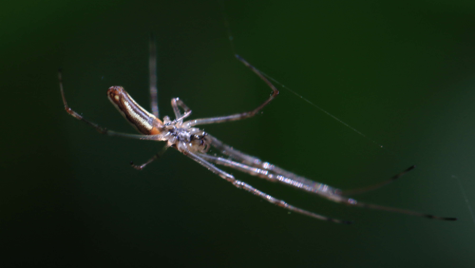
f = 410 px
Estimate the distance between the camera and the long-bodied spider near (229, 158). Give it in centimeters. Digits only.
4.4
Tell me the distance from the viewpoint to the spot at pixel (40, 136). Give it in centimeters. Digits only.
5.6
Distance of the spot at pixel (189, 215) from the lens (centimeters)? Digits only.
5.8
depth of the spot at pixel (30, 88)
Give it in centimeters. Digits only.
5.6
